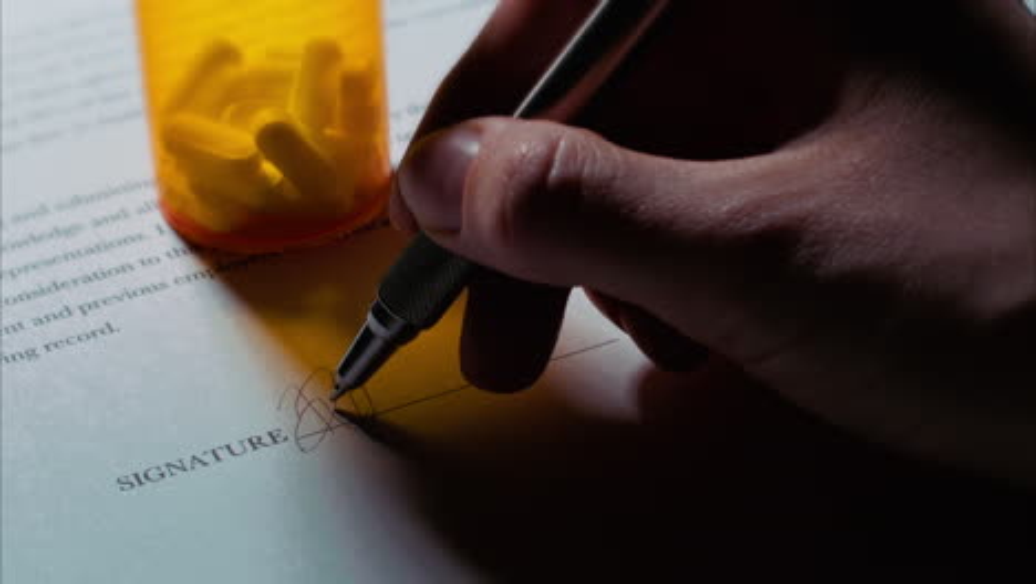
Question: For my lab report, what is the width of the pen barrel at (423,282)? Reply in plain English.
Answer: Looks like 1.1 centimeters.

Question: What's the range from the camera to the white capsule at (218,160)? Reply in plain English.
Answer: It's about 32.7 centimeters away.

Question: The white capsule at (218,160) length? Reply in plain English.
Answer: 2.1 centimeters or so.

